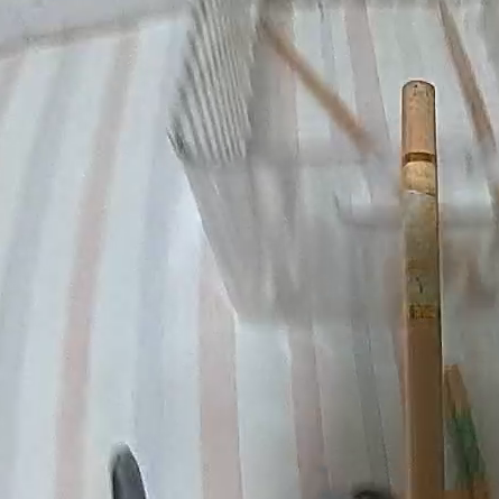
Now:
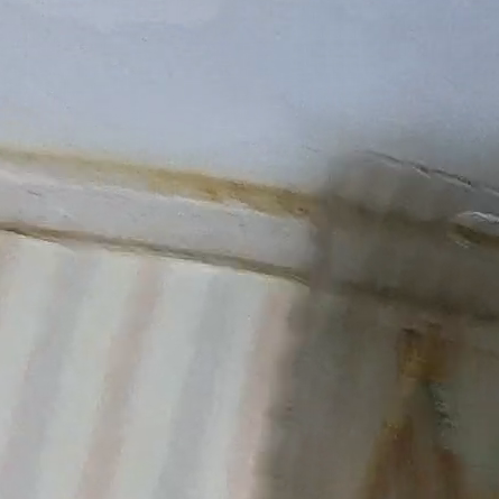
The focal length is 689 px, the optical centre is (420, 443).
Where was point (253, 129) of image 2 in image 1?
out of view
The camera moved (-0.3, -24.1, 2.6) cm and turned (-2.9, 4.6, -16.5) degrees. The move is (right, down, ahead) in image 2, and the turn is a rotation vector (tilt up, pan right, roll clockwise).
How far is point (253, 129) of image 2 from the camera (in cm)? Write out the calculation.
Match in image 1: out of view, so can't triangulate
Depth by eye: about 23.4 cm
